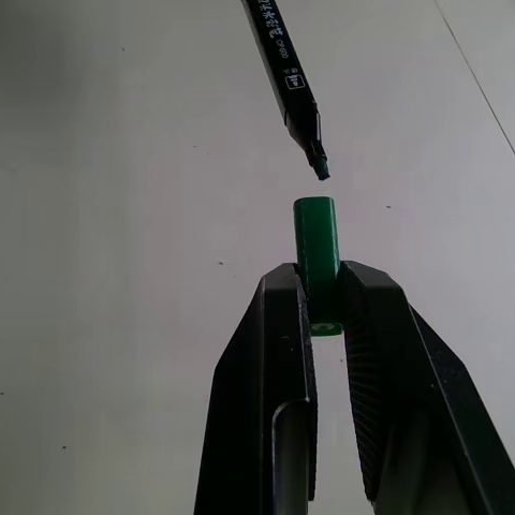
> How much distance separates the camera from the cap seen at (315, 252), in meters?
It's about 0.098 m away.
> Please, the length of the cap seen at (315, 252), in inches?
It's 1.3 in long.
